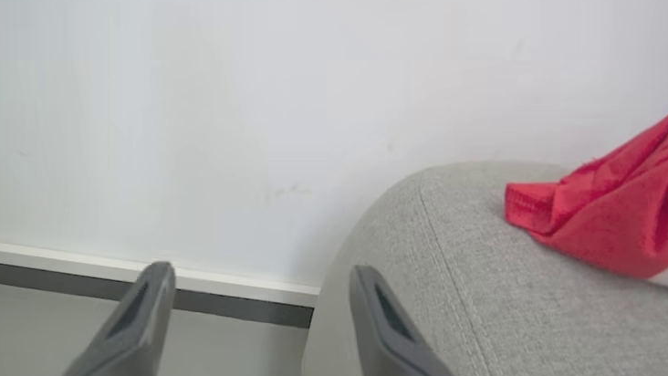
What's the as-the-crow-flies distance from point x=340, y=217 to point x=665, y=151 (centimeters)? 34.4 centimeters
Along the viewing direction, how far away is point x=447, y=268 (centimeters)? 24.0 centimeters
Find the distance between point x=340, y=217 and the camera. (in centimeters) 52.2 centimeters
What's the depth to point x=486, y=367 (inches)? 7.2 inches
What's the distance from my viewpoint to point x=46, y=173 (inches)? 18.4 inches
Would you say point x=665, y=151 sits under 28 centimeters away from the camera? Yes
